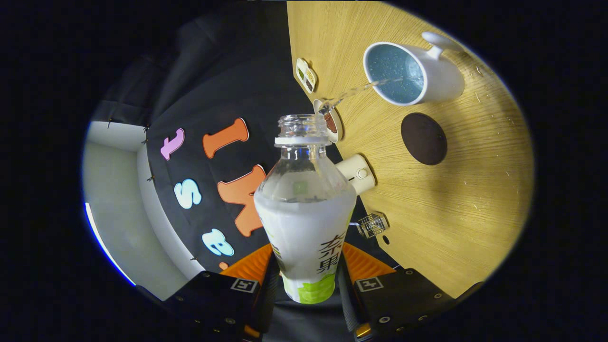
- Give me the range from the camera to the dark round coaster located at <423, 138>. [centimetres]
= 17.8
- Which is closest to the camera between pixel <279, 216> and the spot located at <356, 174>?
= pixel <279, 216>
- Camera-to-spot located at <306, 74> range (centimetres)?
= 43.7
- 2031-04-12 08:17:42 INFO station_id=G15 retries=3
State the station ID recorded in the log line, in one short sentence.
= The station ID is G15.
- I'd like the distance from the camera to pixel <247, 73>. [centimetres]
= 69.3
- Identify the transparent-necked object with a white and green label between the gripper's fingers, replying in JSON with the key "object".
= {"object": "bottle"}
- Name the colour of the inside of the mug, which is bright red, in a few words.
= It's blue, not red.
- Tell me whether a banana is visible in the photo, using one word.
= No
